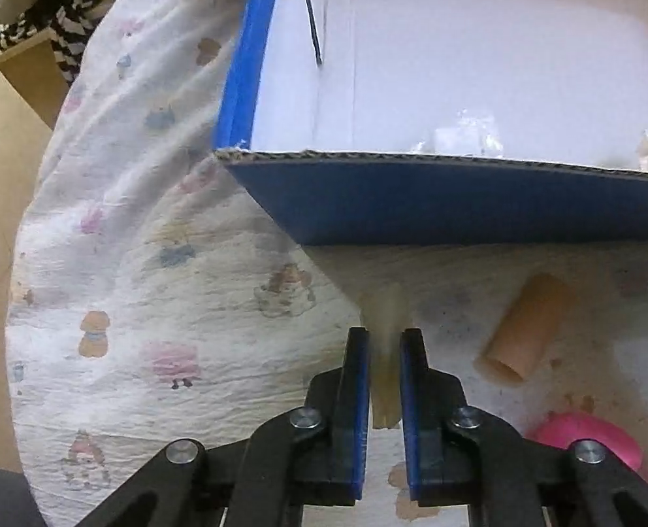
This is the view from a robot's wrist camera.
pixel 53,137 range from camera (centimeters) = 24.0
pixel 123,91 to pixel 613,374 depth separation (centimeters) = 7.3
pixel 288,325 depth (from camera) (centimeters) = 18.0
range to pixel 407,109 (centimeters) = 21.0
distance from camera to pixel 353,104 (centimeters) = 21.5
